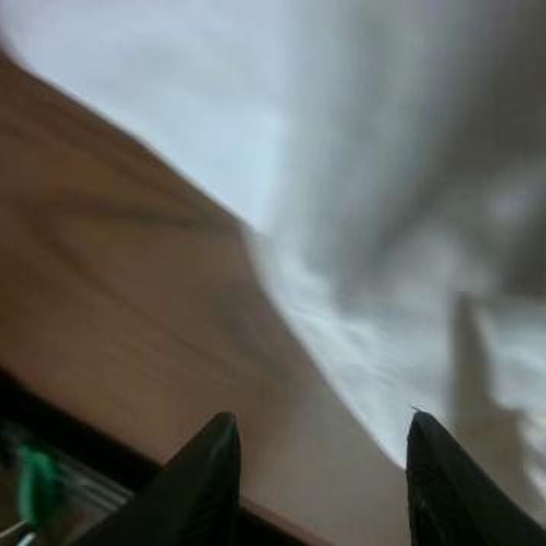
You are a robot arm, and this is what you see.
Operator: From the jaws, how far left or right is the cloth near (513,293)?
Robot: 5.6 centimetres to the right
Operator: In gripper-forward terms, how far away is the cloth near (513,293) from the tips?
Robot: approx. 5.9 centimetres
